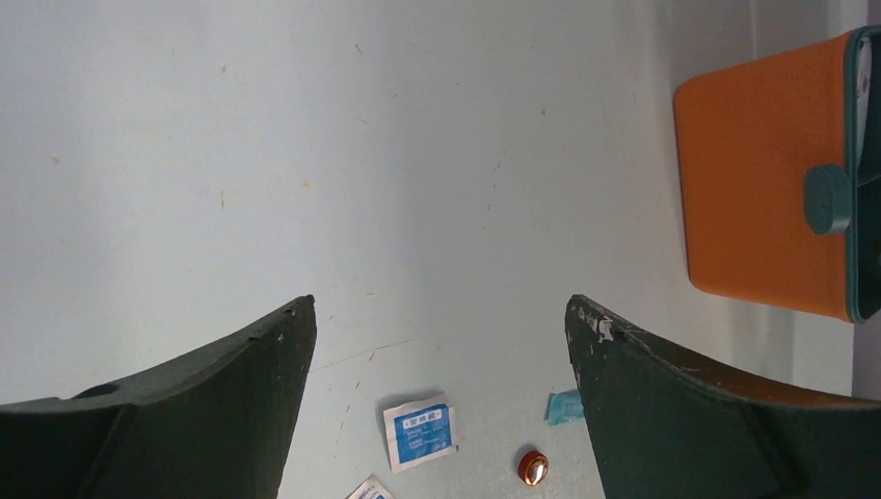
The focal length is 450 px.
### how wide the white-and-blue pack located at [420, 421] is?
The real width of the white-and-blue pack located at [420, 421] is roughly 4.7 cm.

### i need the depth for the white-and-blue pack located at [420, 421]
The camera is separated from the white-and-blue pack located at [420, 421] by 29.8 cm.

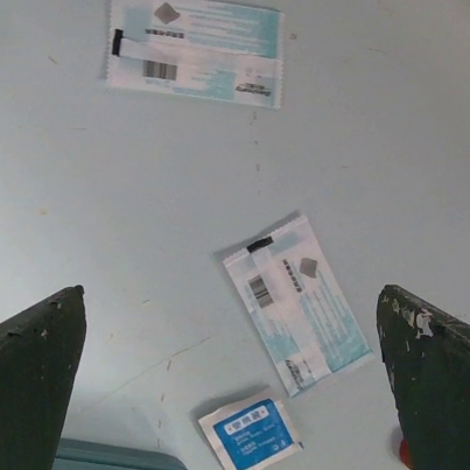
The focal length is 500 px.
### how wide the plastic-wrapped white packet located at [250, 432] is?
The real width of the plastic-wrapped white packet located at [250, 432] is roughly 4.8 cm.

### i need the depth for the plastic-wrapped white packet located at [250, 432]
The camera is separated from the plastic-wrapped white packet located at [250, 432] by 30.0 cm.

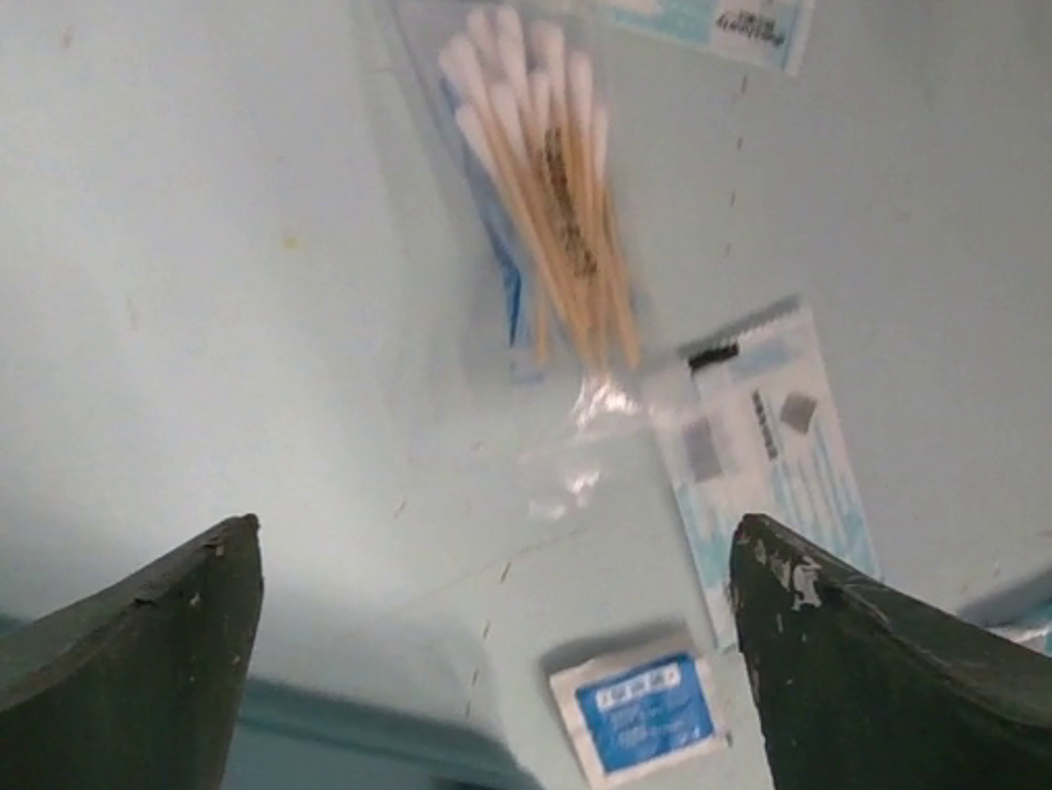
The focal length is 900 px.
### i need the depth for the plastic-wrapped white packet located at [639, 707]
The camera is separated from the plastic-wrapped white packet located at [639, 707] by 28.3 cm.

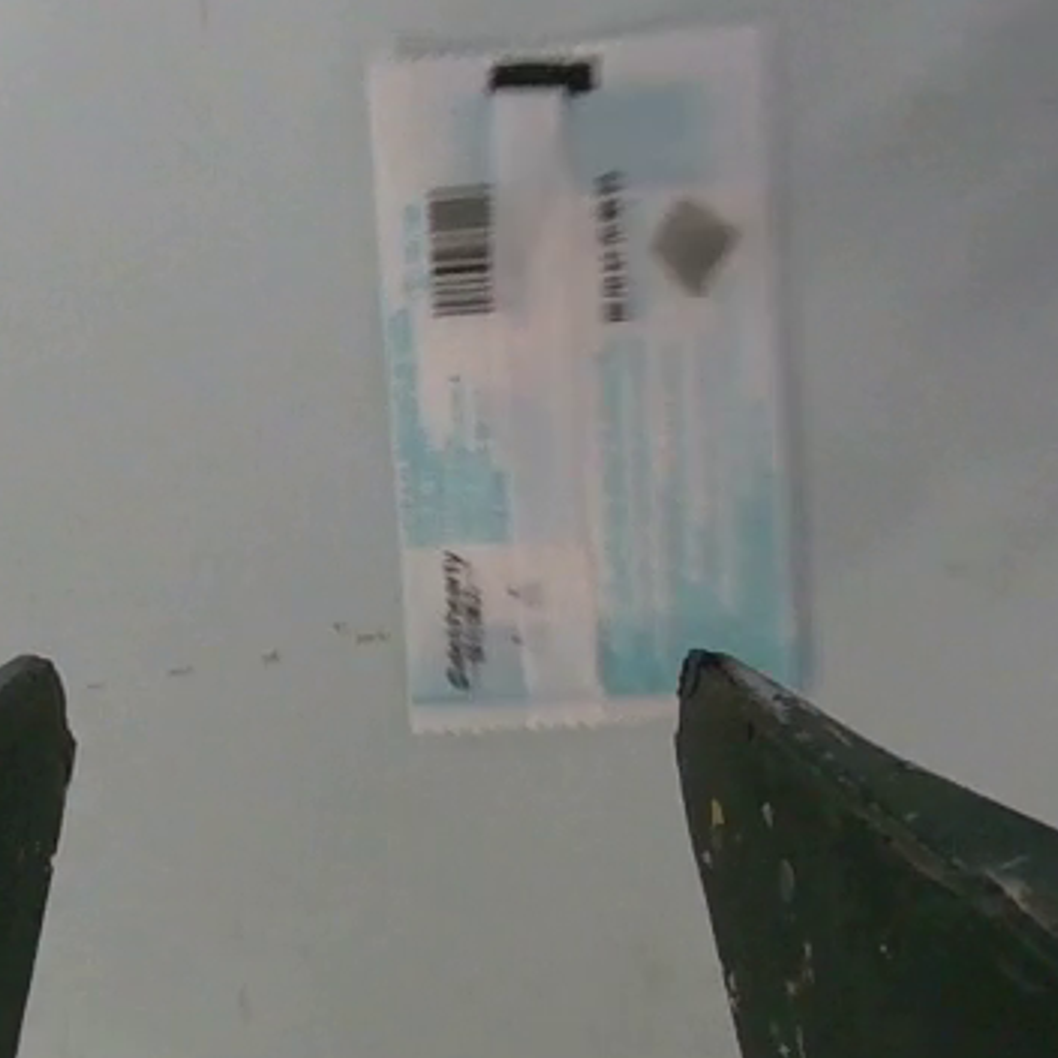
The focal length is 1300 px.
### i need the depth for the white-and-blue pack located at [572, 163]
The camera is separated from the white-and-blue pack located at [572, 163] by 19.6 cm.

